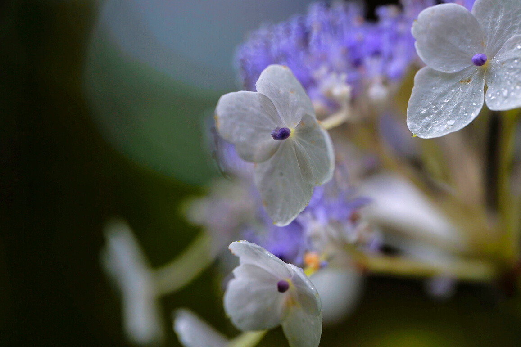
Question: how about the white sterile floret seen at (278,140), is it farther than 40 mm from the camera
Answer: yes

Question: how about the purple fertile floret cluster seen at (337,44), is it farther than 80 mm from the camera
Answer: yes

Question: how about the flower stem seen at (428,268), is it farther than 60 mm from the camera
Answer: yes

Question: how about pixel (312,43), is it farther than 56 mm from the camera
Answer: yes

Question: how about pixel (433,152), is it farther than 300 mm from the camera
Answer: no

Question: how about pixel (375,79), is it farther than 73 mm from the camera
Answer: yes

